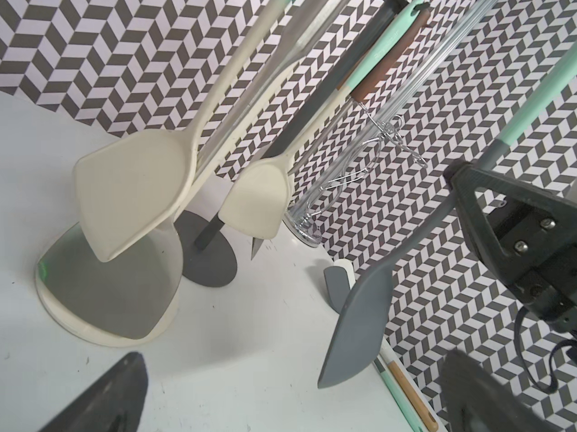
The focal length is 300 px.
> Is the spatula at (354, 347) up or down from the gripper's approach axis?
Move down.
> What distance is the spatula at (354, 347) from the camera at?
Around 247 mm.
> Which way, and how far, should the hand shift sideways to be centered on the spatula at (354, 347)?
59 mm to the right, approximately.
